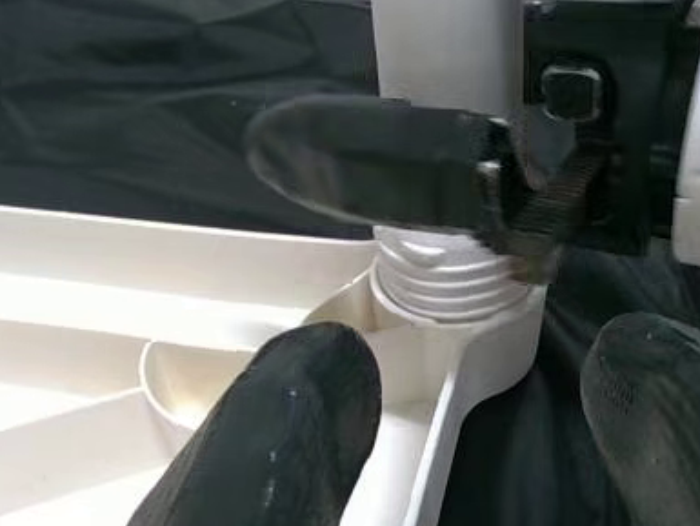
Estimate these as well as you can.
Tell me the distance from the viewpoint to the surface at <442, 91>.
A: 35 cm
B: 10 cm
C: 19 cm
C
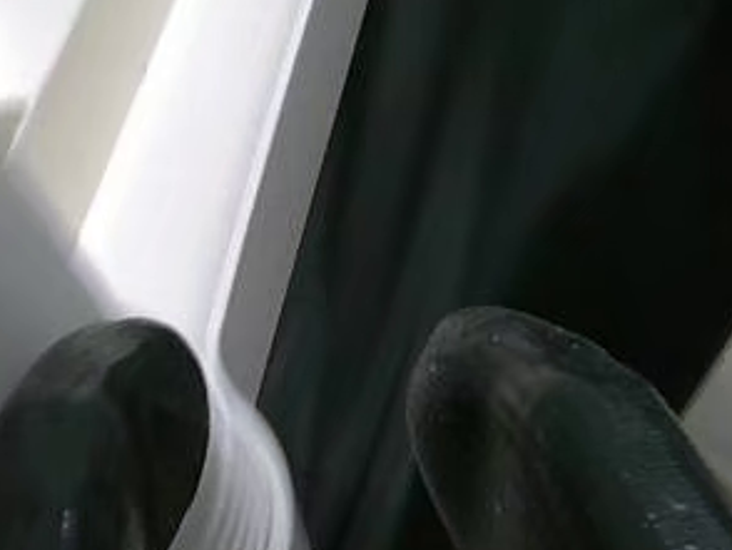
Tell me the distance from the viewpoint to the surface at <108, 386>.
A: 4 cm
B: 33 cm
C: 16 cm
D: 7 cm
D
